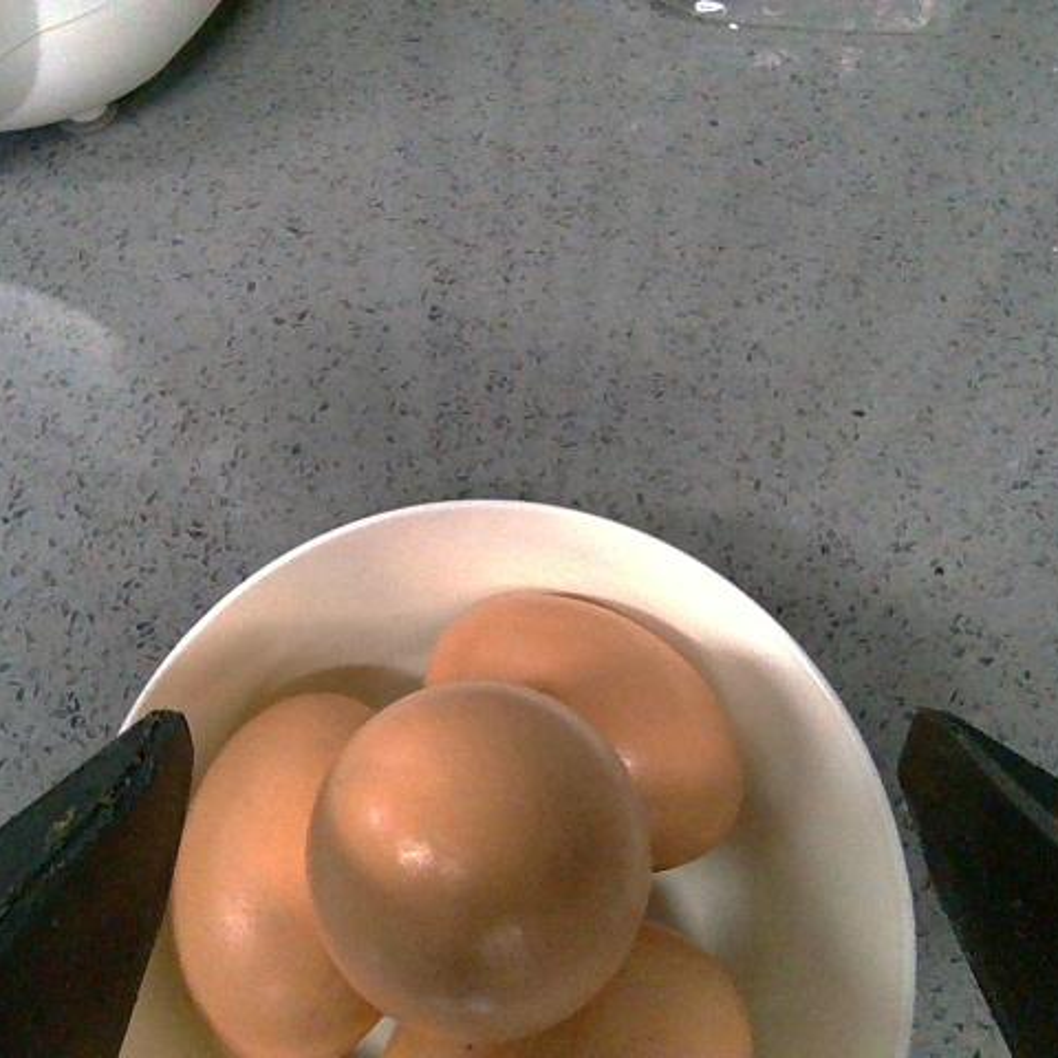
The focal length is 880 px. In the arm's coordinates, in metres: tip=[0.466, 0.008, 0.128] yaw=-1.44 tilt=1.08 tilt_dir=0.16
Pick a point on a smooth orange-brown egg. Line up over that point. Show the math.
Smooth orange-brown egg: pixel (569, 649)
Spot straight below the gripper: (524, 736)
Gap right in the image ~ 0.008 m
Gap up in the image ~ 0.023 m
Image right, in the arm's axes = (cos(yaw), sin(yaw)) = (cos(-1.44), sin(-1.44)) = (0.130, -0.991)
Image up, in the arm's axes = (-sin(yaw), cos(yaw)) = (0.991, 0.130)
Move = gap right * image right + gap up * image up = 0.008 * (0.130, -0.991) + 0.023 * (0.991, 0.130) = (0.024, -0.005) m
New position = tip + move = (0.466, 0.008) + (0.024, -0.005) = (0.490, 0.003) m
Distance to move = sqrt(0.024**2 + (-0.005)**2) = 0.025 m
Already lined up (within 0.02 m)? 0.025 >= 0.02, so no
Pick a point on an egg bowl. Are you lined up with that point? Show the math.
Egg bowl: pixel (843, 935)
Spot straight below the gripper: (524, 736)
Gap right in the image ~ 0.043 m
Gap up in the image ~ -0.017 m
Image right, in the arm's axes = (cos(yaw), sin(yaw)) = (cos(-1.44), sin(-1.44)) = (0.130, -0.991)
Image up, in the arm's axes = (-sin(yaw), cos(yaw)) = (0.991, 0.130)
Move = gap right * image right + gap up * image up = 0.043 * (0.130, -0.991) + (-0.017) * (0.991, 0.130) = (-0.011, -0.045) m
New position = tip + move = (0.466, 0.008) + (-0.011, -0.045) = (0.455, -0.037) m
Distance to move = sqrt((-0.011)**2 + (-0.045)**2) = 0.046 m
Lined up (within 0.02 m)? 0.046 >= 0.02, so no
